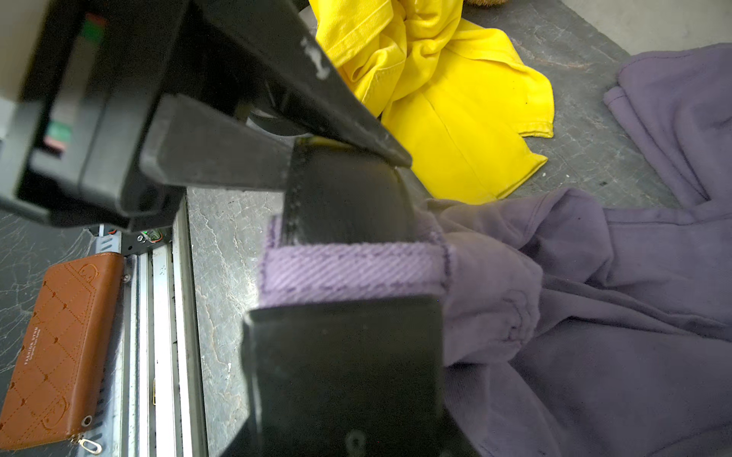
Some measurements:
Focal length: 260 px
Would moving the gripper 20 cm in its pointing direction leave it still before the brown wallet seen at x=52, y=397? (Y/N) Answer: N.
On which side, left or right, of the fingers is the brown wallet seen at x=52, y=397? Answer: Left.
